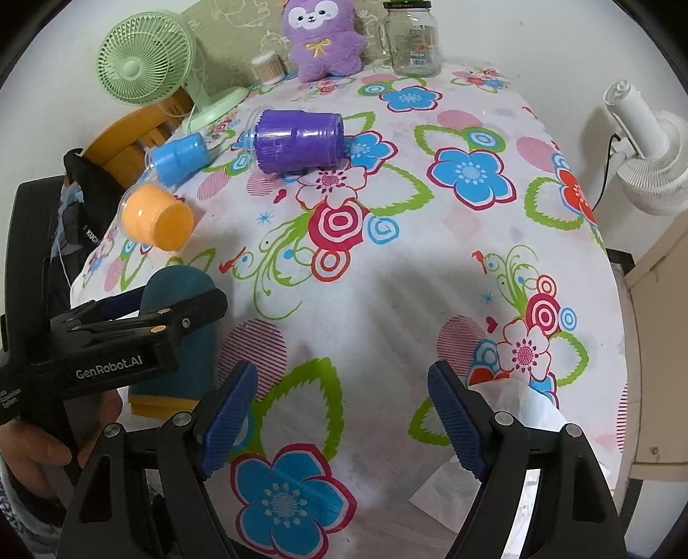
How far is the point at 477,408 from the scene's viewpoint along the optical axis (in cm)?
7.6

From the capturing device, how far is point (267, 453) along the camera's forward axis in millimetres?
139

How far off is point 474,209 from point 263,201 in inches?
7.47

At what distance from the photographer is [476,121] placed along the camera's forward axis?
243 millimetres

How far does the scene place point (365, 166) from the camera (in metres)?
0.235

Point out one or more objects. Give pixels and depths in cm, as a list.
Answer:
- tissue [530, 406]: 11.2 cm

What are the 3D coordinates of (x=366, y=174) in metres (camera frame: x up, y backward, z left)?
(0.096, -0.229, -0.020)

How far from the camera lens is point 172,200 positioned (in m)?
0.222

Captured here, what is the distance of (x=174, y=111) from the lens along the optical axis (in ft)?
1.610

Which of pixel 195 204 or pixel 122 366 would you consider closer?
pixel 122 366

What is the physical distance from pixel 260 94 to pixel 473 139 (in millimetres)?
432

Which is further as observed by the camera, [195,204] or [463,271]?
[195,204]

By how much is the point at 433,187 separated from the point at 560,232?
0.116 metres

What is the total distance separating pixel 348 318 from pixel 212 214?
0.643 ft

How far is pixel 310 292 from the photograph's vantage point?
185 millimetres

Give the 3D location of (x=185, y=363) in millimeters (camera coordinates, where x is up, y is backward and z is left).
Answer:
(-49, -135, 97)

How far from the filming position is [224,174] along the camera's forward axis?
293mm

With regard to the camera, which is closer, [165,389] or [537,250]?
[165,389]
